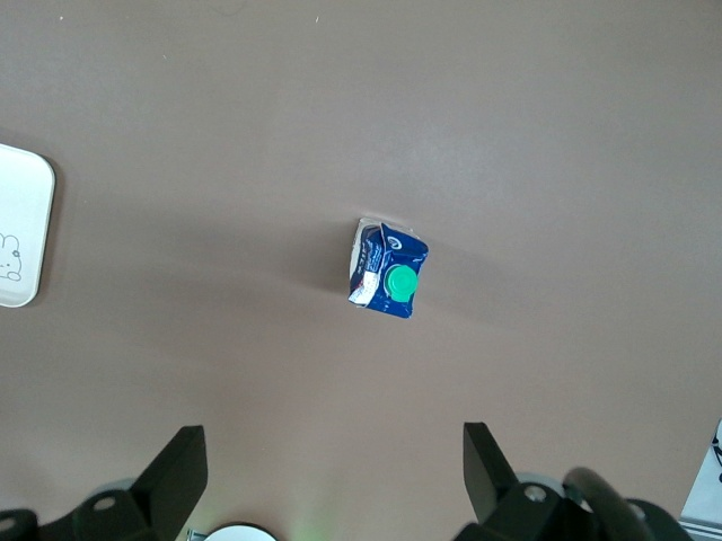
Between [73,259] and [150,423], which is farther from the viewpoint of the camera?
[150,423]

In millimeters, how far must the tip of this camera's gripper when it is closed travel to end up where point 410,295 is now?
274

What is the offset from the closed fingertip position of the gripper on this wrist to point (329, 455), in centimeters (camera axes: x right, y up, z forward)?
(-4.2, -22.5, 51.0)

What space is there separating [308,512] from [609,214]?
64.1 centimetres

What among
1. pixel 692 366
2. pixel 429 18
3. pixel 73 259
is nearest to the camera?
pixel 429 18

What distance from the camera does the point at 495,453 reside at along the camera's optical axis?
4.94 inches

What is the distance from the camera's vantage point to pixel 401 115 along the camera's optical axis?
581mm

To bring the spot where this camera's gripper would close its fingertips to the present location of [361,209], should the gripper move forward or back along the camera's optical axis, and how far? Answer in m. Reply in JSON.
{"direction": "forward", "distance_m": 0.440}

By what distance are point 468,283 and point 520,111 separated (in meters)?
0.244

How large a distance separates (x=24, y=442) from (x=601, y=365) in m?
0.886

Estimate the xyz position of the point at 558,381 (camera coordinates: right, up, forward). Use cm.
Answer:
(29.5, -16.5, 65.6)

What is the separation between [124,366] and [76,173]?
283 mm

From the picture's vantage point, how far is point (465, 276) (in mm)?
624

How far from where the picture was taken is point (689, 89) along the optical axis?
580 mm

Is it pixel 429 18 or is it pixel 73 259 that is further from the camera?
pixel 73 259

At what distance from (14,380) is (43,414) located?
0.065 m

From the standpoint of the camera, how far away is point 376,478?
2.240 feet

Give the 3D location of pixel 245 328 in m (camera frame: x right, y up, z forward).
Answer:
(-0.172, -0.082, 0.633)

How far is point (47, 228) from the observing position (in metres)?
0.600

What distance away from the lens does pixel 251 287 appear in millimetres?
622

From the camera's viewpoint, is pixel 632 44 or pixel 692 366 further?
pixel 692 366

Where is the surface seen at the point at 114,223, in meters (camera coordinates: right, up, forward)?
(-0.346, 0.067, 0.601)

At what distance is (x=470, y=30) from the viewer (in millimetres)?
563

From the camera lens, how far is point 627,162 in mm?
597

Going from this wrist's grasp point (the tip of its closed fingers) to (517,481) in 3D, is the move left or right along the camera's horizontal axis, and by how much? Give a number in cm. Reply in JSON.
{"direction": "right", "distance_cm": 5.2}

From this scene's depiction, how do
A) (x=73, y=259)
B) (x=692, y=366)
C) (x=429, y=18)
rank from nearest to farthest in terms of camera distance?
1. (x=429, y=18)
2. (x=73, y=259)
3. (x=692, y=366)

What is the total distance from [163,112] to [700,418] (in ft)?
2.983
